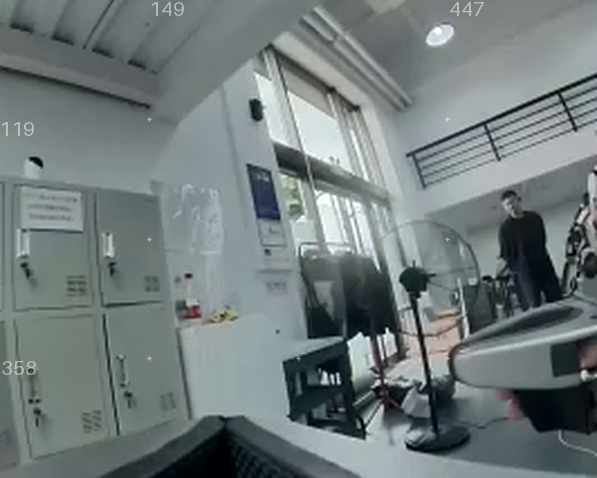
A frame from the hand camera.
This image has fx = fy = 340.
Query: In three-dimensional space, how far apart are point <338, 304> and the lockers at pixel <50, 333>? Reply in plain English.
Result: They're about 7.1 ft apart.
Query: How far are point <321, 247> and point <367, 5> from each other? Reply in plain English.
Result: Somewhere around 13.0 ft.
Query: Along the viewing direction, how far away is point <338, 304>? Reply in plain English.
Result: About 8.9 ft.
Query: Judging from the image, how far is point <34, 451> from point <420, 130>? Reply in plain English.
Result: 24.2 ft or so.
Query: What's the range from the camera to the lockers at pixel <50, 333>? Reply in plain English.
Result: Looks like 2.8 ft.
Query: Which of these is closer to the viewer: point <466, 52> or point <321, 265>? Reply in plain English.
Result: Looks like point <321, 265>.
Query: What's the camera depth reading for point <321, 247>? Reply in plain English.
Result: Its depth is about 12.1 ft.
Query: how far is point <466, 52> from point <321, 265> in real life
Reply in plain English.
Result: That's roughly 19.0 ft.
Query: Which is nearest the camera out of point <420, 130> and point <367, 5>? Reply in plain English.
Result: I'd say point <367, 5>.
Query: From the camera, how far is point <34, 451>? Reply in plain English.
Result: I'd say 2.3 ft.
